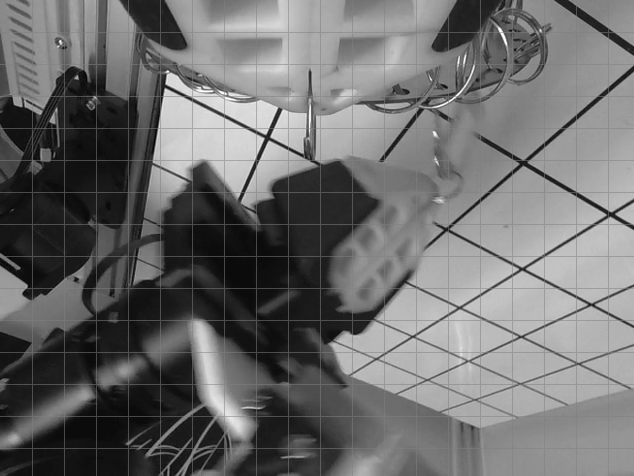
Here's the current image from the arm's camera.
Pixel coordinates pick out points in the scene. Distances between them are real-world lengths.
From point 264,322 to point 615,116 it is 30.0 cm.
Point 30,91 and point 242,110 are 21.5 cm apart.
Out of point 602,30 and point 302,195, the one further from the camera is point 602,30.
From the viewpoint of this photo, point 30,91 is 37.3 cm away.
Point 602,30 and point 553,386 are 52.4 cm apart.
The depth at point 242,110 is 34.3 cm.
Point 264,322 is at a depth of 14.3 cm.
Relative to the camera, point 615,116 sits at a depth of 28.4 cm.
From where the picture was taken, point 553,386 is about 58.7 cm away.
